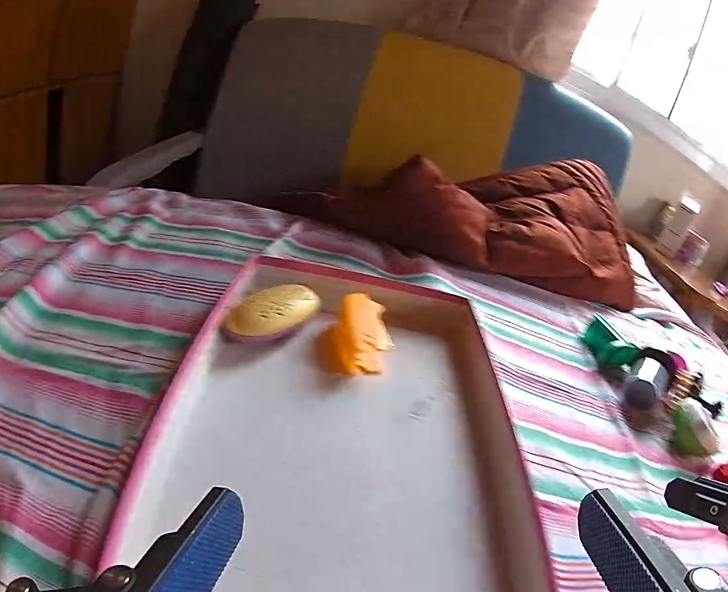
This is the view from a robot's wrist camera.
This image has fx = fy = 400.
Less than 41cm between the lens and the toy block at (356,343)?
yep
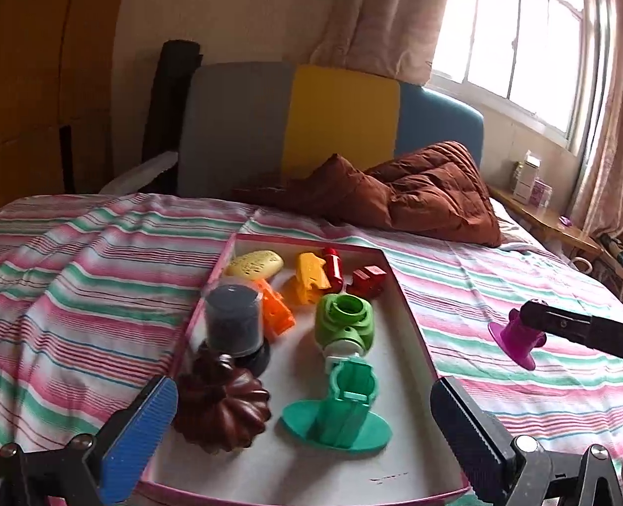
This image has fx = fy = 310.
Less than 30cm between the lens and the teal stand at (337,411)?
yep
